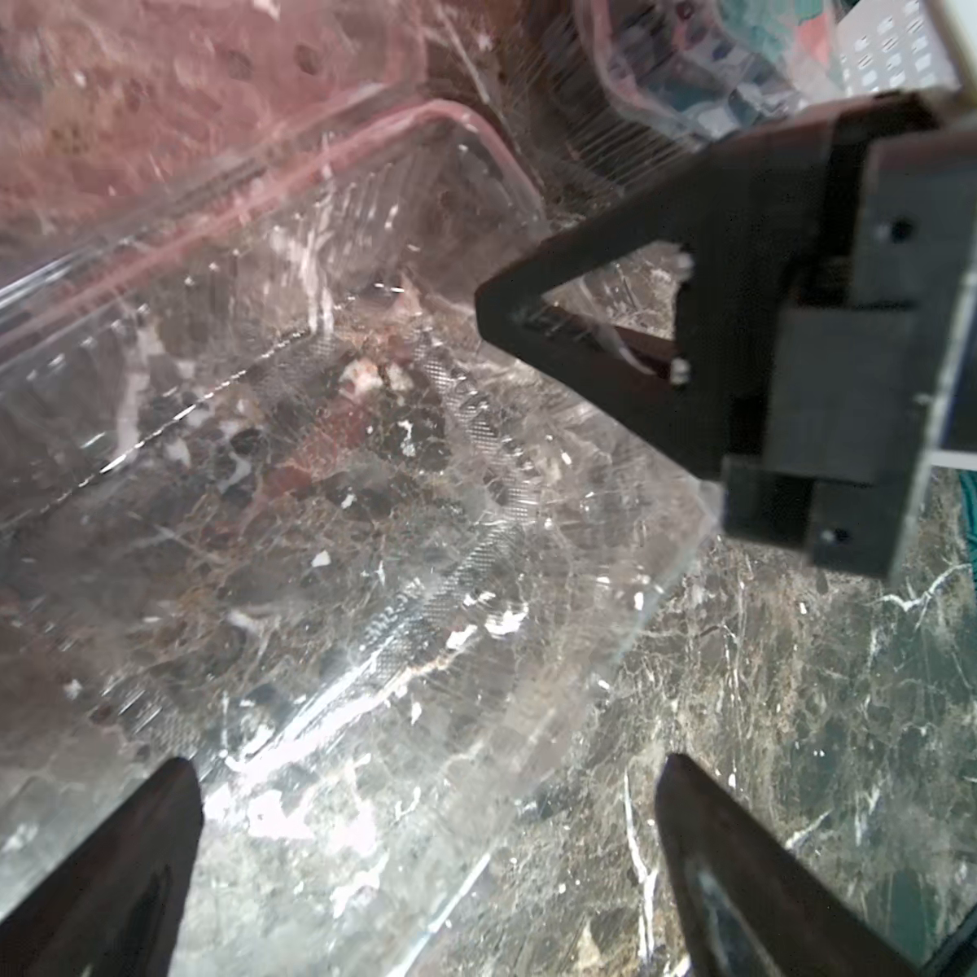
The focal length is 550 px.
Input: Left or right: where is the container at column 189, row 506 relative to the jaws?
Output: left
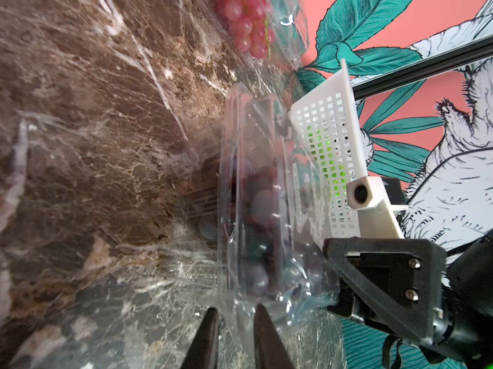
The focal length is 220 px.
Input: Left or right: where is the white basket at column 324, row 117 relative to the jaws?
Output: right
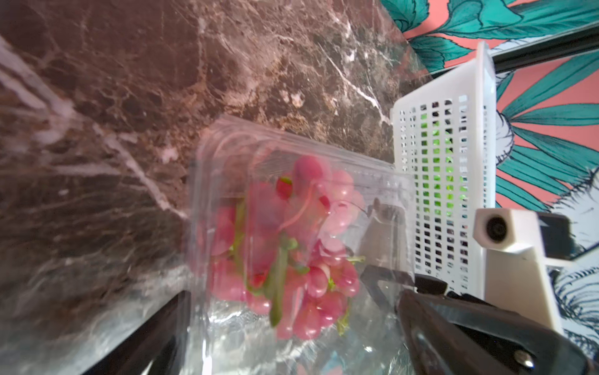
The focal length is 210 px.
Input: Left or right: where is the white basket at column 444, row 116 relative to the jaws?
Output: right
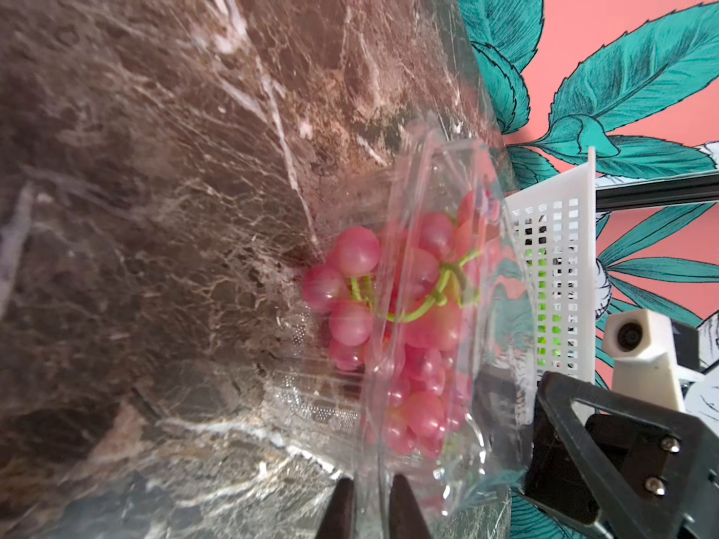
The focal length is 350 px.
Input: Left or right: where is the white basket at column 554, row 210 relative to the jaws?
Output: right
